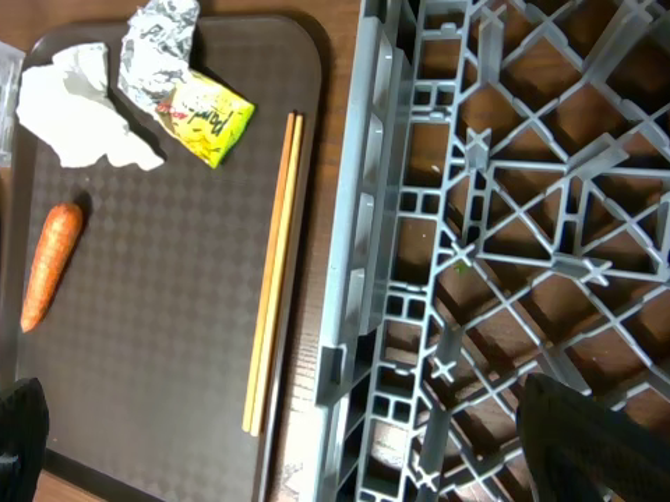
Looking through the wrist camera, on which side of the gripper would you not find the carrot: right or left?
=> right
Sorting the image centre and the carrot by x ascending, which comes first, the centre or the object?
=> the object
